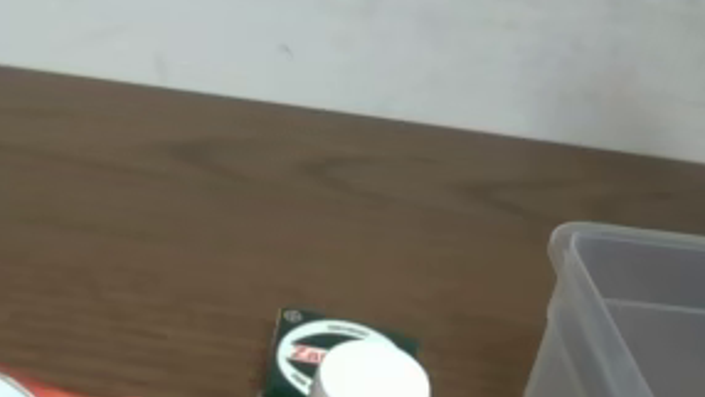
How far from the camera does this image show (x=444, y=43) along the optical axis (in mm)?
576

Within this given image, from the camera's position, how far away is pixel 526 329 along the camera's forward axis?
0.42 meters

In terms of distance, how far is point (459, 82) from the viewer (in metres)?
0.59

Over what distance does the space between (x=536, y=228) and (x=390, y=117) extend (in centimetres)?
14.6

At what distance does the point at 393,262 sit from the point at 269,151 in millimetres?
136

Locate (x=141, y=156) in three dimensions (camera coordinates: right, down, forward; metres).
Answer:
(-0.134, -0.026, 0.508)

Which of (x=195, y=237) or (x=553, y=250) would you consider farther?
(x=195, y=237)

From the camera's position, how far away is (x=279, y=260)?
0.43 metres

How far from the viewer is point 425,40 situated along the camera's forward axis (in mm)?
574

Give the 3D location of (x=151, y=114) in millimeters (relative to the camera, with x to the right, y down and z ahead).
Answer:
(-140, -58, 558)

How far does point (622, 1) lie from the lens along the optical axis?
0.57m

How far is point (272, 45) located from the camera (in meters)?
0.57

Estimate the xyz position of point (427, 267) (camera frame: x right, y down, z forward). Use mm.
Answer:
(42, 40, 457)

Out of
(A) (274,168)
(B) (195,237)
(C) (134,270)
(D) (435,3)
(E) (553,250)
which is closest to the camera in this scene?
(E) (553,250)

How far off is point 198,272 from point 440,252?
14.4 centimetres

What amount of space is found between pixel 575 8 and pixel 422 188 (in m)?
0.17

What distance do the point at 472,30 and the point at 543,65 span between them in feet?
0.20

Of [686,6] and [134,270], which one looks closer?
[134,270]

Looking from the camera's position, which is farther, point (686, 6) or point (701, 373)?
point (686, 6)

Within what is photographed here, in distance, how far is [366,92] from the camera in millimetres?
591

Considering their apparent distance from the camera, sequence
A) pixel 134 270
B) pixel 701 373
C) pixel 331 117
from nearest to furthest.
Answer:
1. pixel 701 373
2. pixel 134 270
3. pixel 331 117

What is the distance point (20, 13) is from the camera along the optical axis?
21.61 inches

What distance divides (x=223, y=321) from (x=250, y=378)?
4.0 cm
